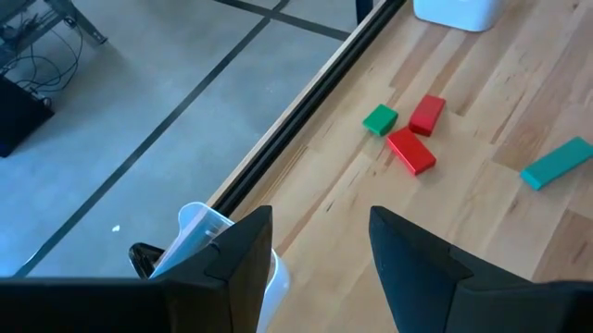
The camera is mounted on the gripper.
**Please report the distance between the fingertips and the green bar block at (554,165). (in centimeters) Return JSON.**
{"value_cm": 34.2}

